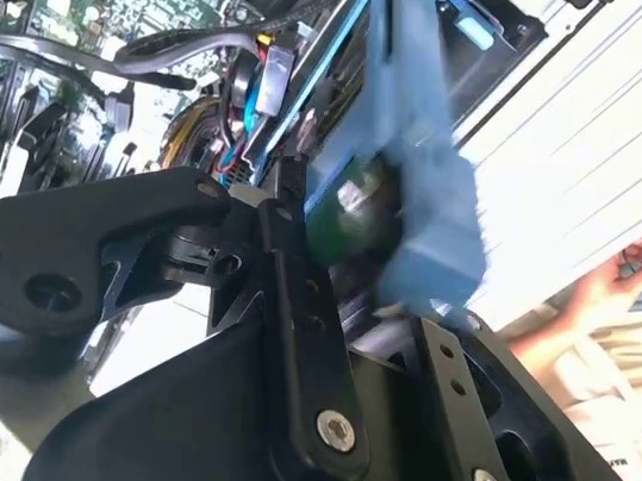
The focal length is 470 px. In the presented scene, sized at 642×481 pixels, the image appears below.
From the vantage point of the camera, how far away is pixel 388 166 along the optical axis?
104 mm

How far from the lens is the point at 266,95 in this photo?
138mm

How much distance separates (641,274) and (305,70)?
50.7 centimetres

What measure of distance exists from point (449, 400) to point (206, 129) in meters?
0.261

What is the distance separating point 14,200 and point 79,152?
349 millimetres

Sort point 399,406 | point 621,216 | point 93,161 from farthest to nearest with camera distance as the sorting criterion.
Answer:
point 621,216
point 93,161
point 399,406

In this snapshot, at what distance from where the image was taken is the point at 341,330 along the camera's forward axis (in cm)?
8.4

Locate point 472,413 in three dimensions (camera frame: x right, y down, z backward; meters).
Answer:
(0.026, 0.030, -0.083)

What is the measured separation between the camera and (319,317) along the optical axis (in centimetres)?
8.4

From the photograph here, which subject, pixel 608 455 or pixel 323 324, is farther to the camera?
pixel 608 455

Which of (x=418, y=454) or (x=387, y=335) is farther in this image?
(x=387, y=335)

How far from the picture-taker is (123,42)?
318 millimetres

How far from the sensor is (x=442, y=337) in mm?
101

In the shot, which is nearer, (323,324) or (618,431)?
(323,324)

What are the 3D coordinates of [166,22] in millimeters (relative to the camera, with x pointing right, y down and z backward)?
(-106, -149, -311)

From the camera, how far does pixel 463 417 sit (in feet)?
0.266

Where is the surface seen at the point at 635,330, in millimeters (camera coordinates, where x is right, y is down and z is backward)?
(422, 120, -647)

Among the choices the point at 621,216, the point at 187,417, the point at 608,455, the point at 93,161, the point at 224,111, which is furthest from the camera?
the point at 608,455

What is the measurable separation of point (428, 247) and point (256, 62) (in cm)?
17.4

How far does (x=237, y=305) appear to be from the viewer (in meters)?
0.101

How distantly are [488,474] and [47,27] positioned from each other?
37.5 centimetres

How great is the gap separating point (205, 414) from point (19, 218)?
0.042 meters

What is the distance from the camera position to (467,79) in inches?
8.81
